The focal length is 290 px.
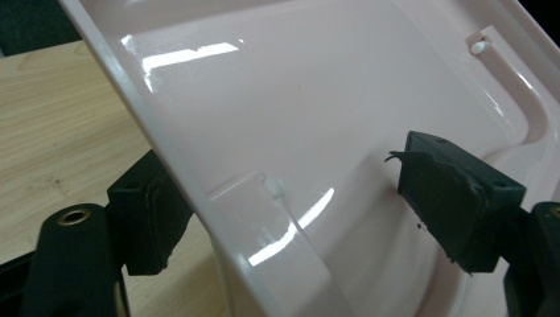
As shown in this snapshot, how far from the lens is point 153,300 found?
16.3 centimetres

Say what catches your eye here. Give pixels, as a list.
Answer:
- pink lid [317, 99]

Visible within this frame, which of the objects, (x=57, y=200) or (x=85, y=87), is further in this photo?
(x=85, y=87)

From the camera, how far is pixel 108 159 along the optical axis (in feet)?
0.668

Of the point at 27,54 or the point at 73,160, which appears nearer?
the point at 73,160

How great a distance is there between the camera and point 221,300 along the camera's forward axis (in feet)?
0.563

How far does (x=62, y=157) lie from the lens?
195 mm

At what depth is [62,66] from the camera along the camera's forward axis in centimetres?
23.8

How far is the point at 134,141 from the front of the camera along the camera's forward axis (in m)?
0.216

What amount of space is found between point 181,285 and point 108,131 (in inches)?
5.04

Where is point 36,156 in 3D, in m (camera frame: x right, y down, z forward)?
(-0.164, -0.002, 0.192)

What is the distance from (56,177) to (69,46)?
0.135 meters

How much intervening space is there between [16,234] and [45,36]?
1.315 metres

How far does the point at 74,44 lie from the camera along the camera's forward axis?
0.255 metres

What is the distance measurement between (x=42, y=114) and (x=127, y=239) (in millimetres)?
199

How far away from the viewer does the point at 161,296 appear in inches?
6.51

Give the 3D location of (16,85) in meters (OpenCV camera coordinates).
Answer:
(-0.201, -0.056, 0.217)

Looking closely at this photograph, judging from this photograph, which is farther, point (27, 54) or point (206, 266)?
point (27, 54)
